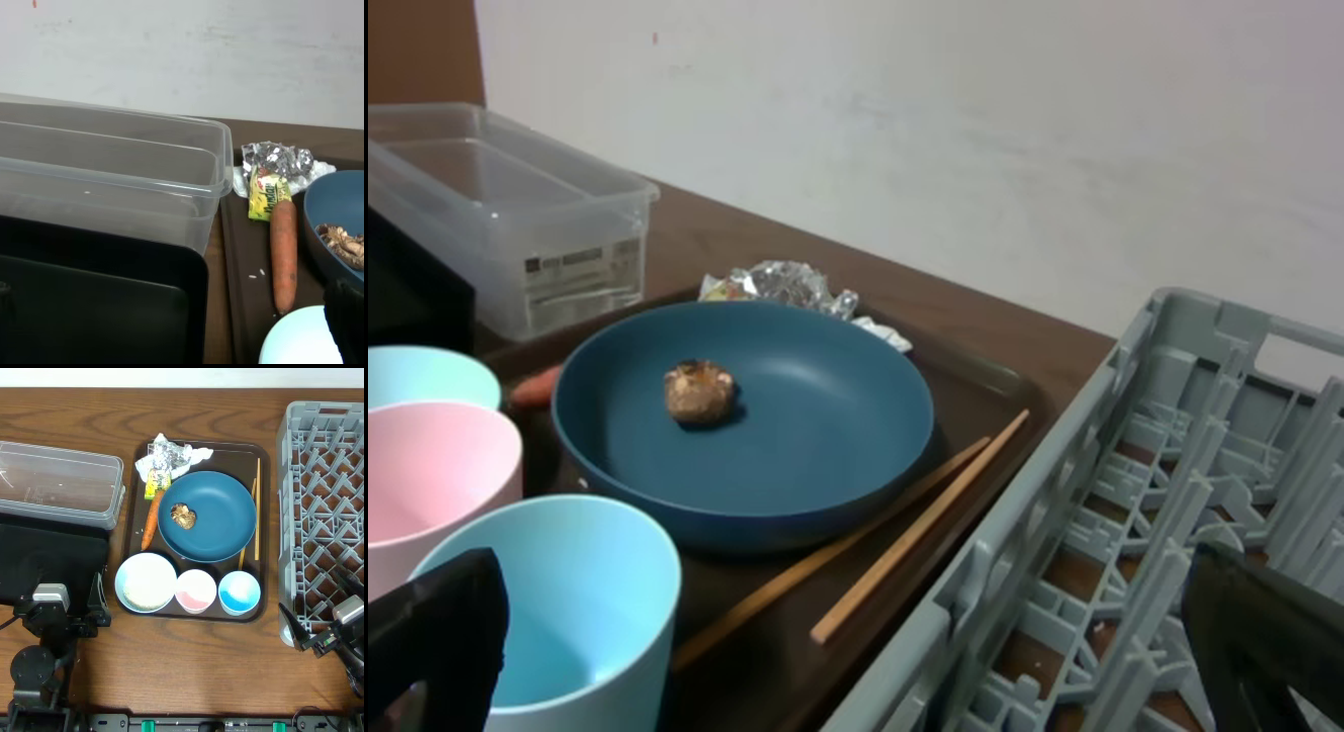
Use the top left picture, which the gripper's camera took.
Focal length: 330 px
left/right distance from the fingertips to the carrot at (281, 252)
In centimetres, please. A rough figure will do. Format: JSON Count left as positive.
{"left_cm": -10}
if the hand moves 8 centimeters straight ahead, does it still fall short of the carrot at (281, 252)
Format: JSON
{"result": true}
